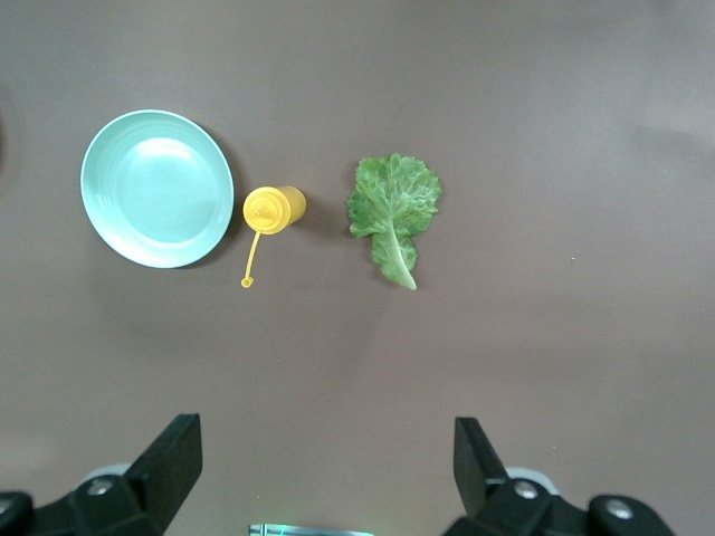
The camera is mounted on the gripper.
(1) Tell me: which way should the gripper move sideways to line up with the yellow squeeze bottle, left or right?
Solution: left
(2) Compared with the green lettuce leaf, is the yellow squeeze bottle on the right or the left in the picture?
Solution: left
